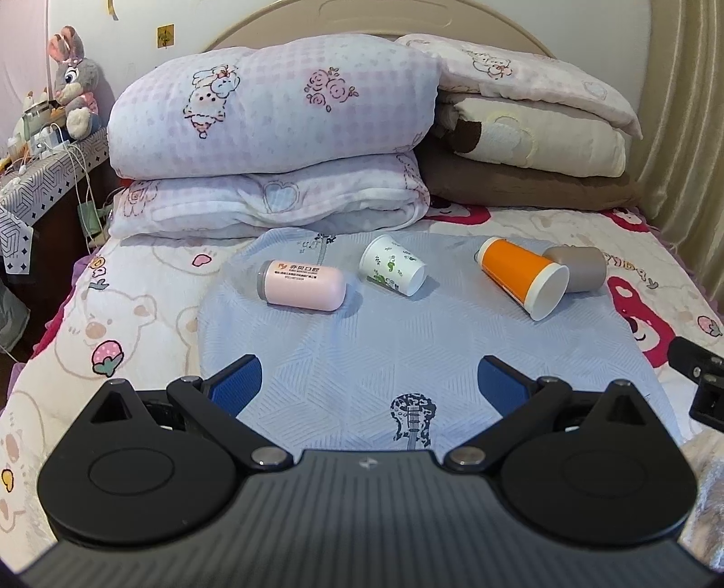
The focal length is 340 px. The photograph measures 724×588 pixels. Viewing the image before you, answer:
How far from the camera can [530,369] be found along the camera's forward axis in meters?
0.392

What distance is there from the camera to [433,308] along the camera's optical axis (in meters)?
0.481

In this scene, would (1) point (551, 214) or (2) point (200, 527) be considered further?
(1) point (551, 214)

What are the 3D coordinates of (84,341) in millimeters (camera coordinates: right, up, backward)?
(-472, -102, -408)

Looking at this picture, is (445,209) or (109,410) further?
(445,209)

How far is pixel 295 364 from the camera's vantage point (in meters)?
0.398

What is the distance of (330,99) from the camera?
487mm

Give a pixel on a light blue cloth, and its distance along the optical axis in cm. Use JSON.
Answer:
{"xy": [407, 344], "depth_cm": 43.0}

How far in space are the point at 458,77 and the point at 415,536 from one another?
73.7 cm

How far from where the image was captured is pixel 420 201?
2.089ft

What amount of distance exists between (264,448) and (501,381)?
89 mm

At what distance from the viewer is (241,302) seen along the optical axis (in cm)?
48.4

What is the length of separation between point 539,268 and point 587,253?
0.130 m

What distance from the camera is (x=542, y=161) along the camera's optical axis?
0.673m

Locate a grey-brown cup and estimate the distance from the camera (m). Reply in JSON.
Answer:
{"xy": [577, 268], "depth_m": 0.456}

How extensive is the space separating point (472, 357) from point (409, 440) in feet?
0.466

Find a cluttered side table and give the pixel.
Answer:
(40, 181)

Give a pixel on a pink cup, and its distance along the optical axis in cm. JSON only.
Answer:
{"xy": [301, 286], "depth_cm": 44.5}

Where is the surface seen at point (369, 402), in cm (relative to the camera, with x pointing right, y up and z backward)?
(0.4, -13.8, -36.4)

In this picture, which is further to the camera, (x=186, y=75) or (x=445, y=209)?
(x=445, y=209)

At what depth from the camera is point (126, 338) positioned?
0.429 m
